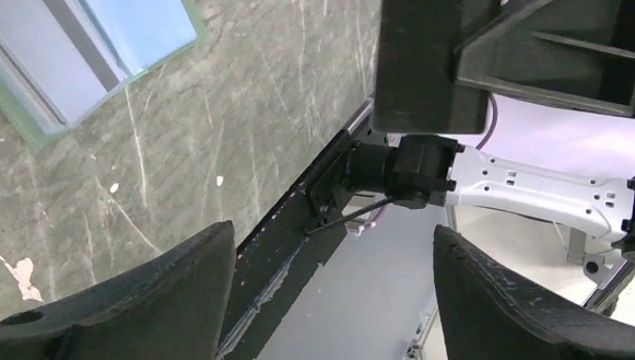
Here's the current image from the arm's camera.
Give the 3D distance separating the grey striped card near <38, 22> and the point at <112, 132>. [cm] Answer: 9.0 cm.
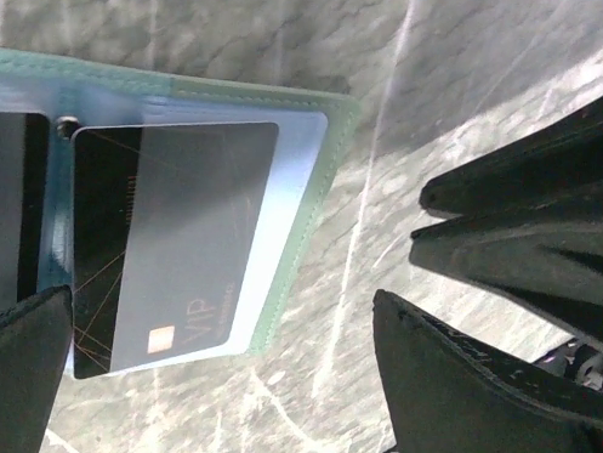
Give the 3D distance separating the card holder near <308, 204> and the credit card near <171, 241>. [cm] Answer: 5.0 cm.
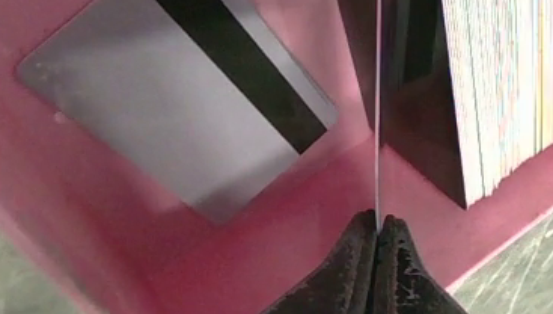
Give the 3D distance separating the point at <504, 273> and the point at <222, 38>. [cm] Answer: 26.3 cm.
